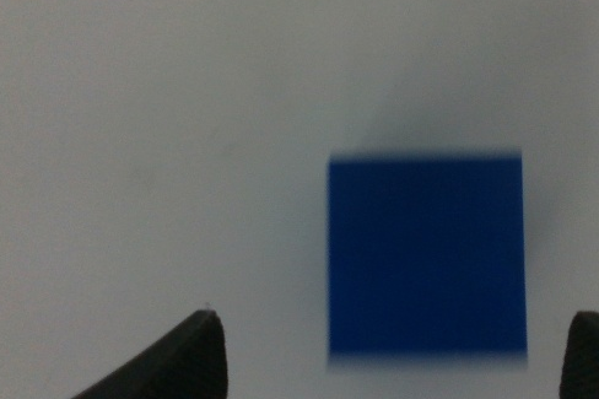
Question: In camera terms, does the TCP go up or down to point at the cube?
Answer: up

Question: How should I move, left or right, to get my gripper in line with the cube?
Answer: right

Question: Guess how far the cube is from the lens. Answer in centimetres. No need to be exact.
Answer: 14 centimeters

